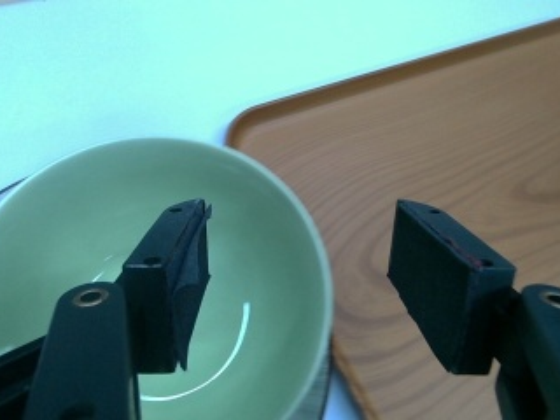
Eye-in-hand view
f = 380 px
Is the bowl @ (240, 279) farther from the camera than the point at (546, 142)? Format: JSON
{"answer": false}
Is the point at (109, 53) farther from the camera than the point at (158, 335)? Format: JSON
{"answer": true}
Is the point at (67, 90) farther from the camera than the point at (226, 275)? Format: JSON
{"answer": true}
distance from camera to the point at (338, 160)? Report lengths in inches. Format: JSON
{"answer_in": 9.7}
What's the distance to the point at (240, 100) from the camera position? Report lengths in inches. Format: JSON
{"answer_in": 10.2}
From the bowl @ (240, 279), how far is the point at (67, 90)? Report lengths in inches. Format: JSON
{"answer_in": 6.8}
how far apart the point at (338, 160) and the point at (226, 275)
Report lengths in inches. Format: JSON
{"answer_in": 4.3}
